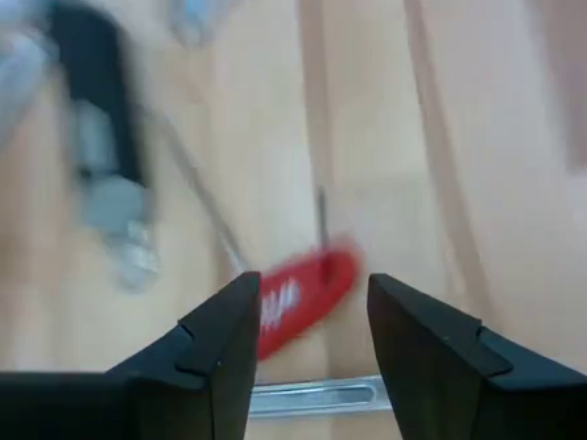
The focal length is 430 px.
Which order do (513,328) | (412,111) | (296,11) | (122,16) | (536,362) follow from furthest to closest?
1. (122,16)
2. (296,11)
3. (412,111)
4. (513,328)
5. (536,362)

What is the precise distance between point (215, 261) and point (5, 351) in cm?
11.1

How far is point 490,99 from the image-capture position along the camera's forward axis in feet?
0.521

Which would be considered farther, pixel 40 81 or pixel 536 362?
pixel 40 81

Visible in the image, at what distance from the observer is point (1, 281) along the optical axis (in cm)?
19.9

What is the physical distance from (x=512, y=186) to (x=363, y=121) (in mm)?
58

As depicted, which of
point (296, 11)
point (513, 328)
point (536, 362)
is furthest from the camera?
point (296, 11)

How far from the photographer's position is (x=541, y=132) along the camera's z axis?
0.498 ft

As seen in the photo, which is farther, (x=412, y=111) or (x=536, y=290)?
(x=412, y=111)

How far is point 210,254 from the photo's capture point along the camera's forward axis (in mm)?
174

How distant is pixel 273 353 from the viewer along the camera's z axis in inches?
6.19

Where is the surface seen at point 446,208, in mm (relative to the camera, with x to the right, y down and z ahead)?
(54, -4, 154)

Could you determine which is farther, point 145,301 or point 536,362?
point 145,301

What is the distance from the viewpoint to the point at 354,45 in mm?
177

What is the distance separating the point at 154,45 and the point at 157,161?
0.061 meters

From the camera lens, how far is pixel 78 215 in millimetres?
195

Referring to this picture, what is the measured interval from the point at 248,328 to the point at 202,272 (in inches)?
3.57

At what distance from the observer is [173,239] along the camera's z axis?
17.9cm

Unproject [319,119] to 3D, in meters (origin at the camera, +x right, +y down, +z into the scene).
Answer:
(0.010, -0.041, 0.174)

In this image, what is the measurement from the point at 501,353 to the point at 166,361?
1.98 inches

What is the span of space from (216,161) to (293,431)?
0.360ft

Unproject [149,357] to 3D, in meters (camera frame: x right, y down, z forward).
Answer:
(-0.022, 0.021, 0.063)

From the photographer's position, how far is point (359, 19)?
180 mm
